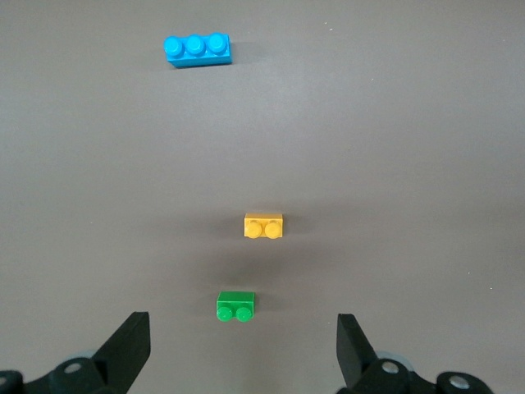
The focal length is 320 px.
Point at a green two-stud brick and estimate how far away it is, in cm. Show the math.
Pixel: (235, 305)
Opposite edges: (216, 306), (254, 306)
Apparent span = 254 - 216 = 38 px
Actual span ≈ 6.3 cm
Depth = focal length · actual span / apparent span = 320 · 6.3 / 38 = 53.1 cm
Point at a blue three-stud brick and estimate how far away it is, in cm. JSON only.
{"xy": [196, 50], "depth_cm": 45.6}
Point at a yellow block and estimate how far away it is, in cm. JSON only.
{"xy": [264, 226], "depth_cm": 50.9}
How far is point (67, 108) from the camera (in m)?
0.51
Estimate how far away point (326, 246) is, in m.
0.56
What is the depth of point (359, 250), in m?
0.56
